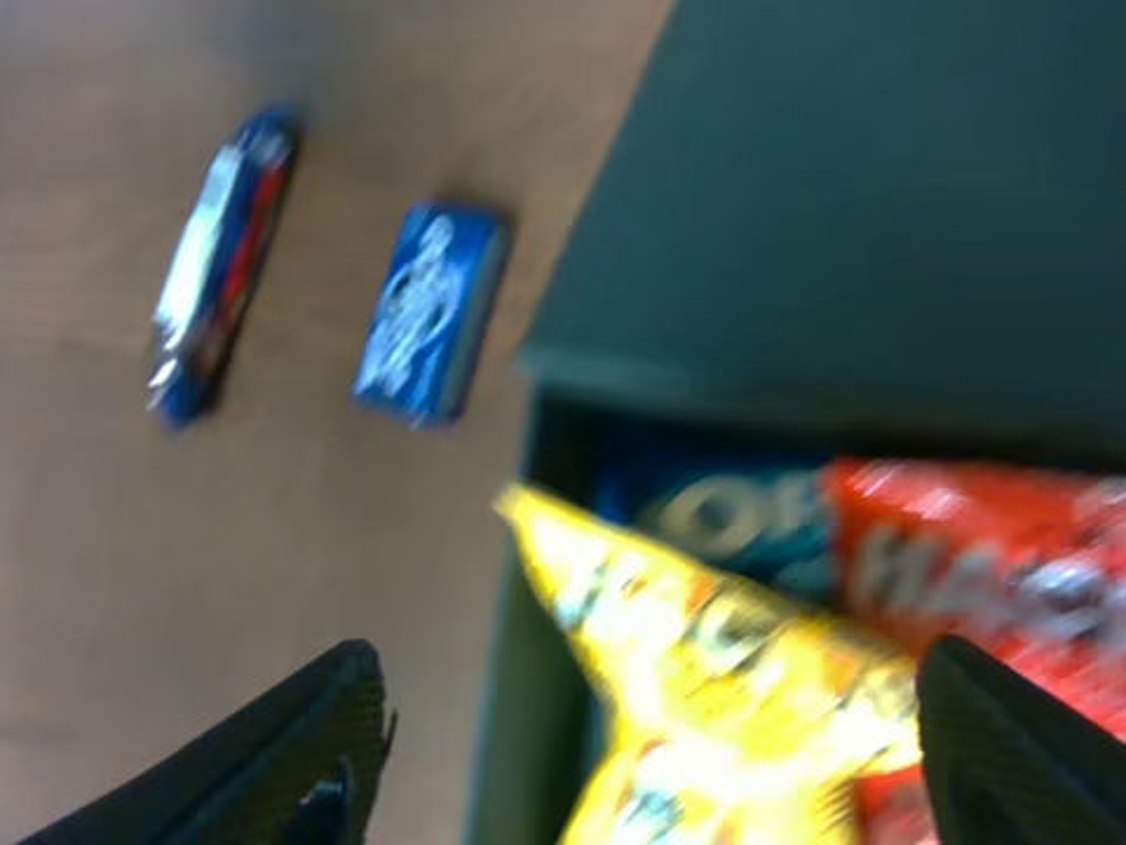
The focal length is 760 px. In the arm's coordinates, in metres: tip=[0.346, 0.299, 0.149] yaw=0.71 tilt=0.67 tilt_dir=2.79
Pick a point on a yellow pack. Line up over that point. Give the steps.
Yellow pack: pixel (765, 705)
Spot straight below the gripper: (768, 627)
Error right in the image ≈ -0.002 m
Error up in the image ≈ -0.017 m
Image right, in the arm's axes = (cos(yaw), sin(yaw)) = (cos(0.71), sin(0.71)) = (0.758, 0.652)
Image up, in the arm's axes = (-sin(yaw), cos(yaw)) = (-0.652, 0.758)
Move = error right × image right + error up × image up = -0.002 × (0.758, 0.652) + (-0.017) × (-0.652, 0.758) = (0.010, -0.014) m
Goal = tip + move = (0.346, 0.299) + (0.010, -0.014) = (0.356, 0.285) m
Distance to move = √(0.010² + (-0.014)²) = 0.017 m
Lined up before the move (within 0.02 m)? 0.017 < 0.02, so yes
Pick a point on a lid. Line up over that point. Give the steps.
Lid: pixel (984, 221)
Spot straight below the gripper: (768, 627)
Error right in the image ≈ 0.050 m
Error up in the image ≈ 0.093 m
Image right, in the arm's axes = (cos(yaw), sin(yaw)) = (cos(0.71), sin(0.71)) = (0.758, 0.652)
Image up, in the arm's axes = (-sin(yaw), cos(yaw)) = (-0.652, 0.758)
Move = error right × image right + error up × image up = 0.050 × (0.758, 0.652) + 0.093 × (-0.652, 0.758) = (-0.023, 0.103) m
Goal = tip + move = (0.346, 0.299) + (-0.023, 0.103) = (0.323, 0.402) m
Distance to move = √((-0.023)² + 0.103²) = 0.106 m
Lined up before the move (within 0.02 m)? 0.106 ≥ 0.02, so no
